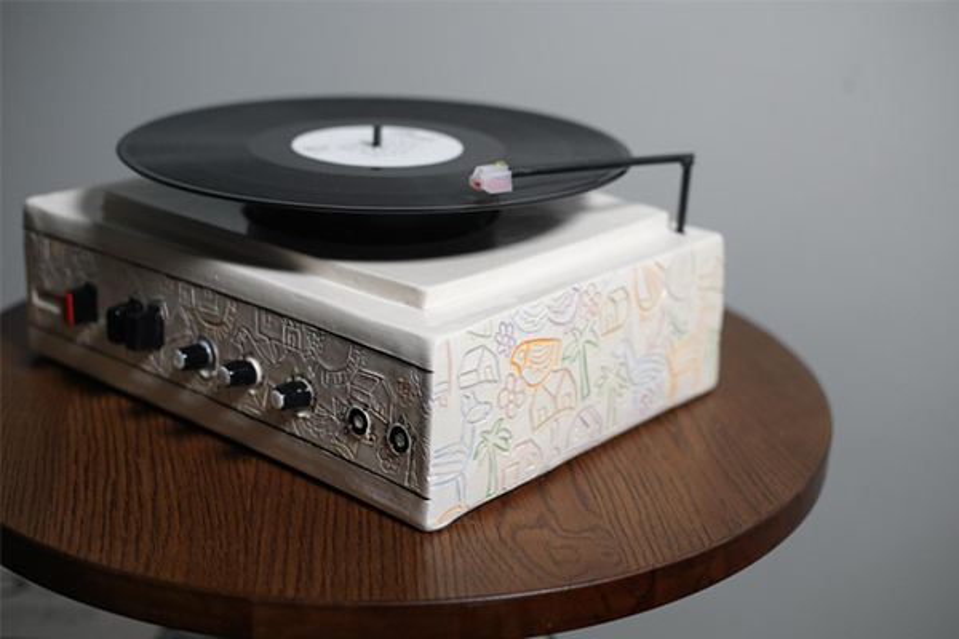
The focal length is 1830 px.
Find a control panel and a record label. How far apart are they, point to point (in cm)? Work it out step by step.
Control panel: at (237, 357), depth ≈ 101.0 cm
Record label: at (381, 152), depth ≈ 108.2 cm
Offset across the image ≈ 14.1 cm
Depth offset = 108.2 − 101.0 = 7.2 cm
Total distance = √(offset across the image² + depth offset²) = √(14.1² + 7.2²) = 15.8 cm
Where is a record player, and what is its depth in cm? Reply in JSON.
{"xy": [379, 291], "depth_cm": 96.3}
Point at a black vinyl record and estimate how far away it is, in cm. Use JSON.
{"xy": [362, 160], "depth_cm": 105.8}
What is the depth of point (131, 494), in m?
0.97
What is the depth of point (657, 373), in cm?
106.8
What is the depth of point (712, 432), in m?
1.07
